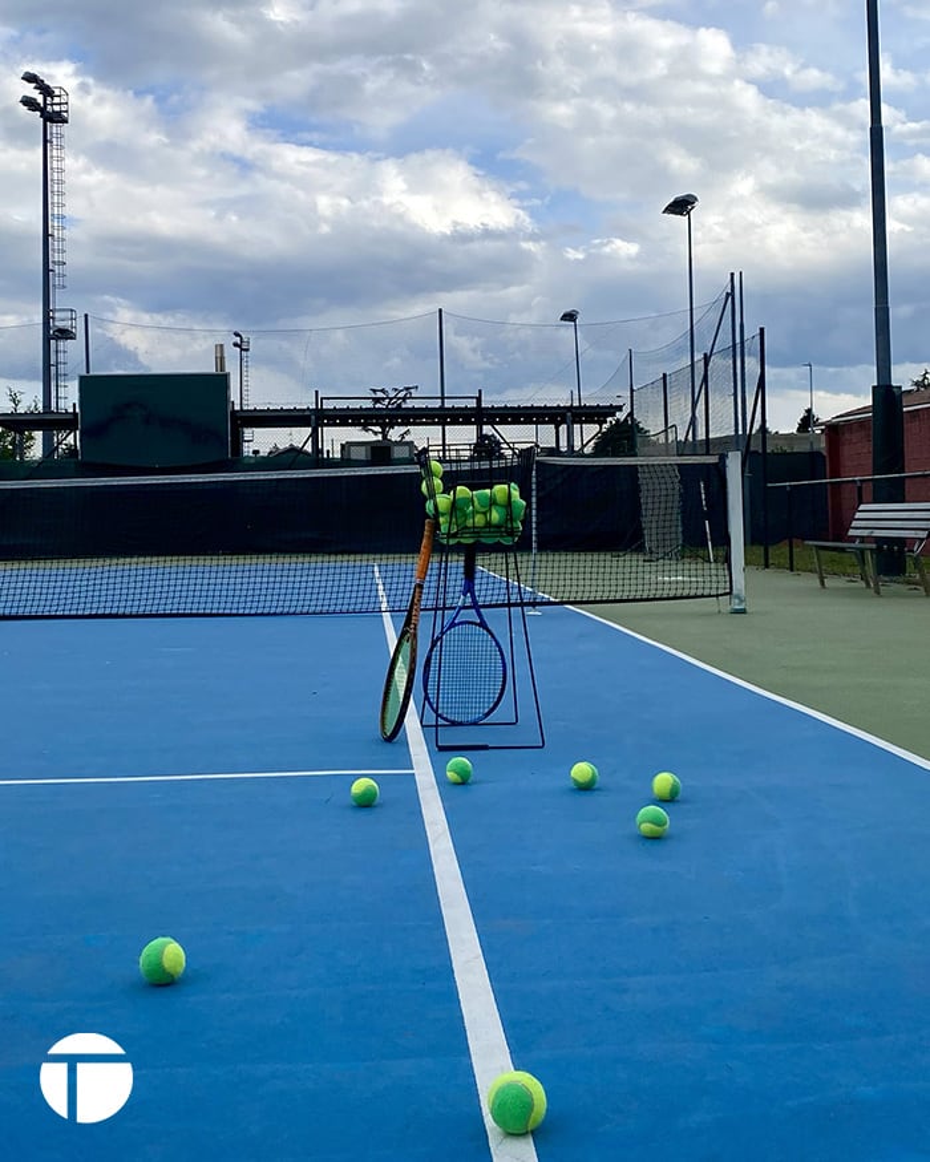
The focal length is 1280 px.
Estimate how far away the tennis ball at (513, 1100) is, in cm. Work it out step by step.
Edges: (517, 1070), (517, 1137)
Real size ≈ 12.9 cm
Size in the image = 1137 - 1070 = 67 px
Distance = focal length × real size / size in the image = 1280 × 12.9 / 67 = 246.4 cm
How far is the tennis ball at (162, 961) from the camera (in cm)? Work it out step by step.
Edges: (162, 937), (162, 986)
Real size ≈ 12.4 cm
Size in the image = 986 - 937 = 49 px
Distance = focal length × real size / size in the image = 1280 × 12.4 / 49 = 323.9 cm
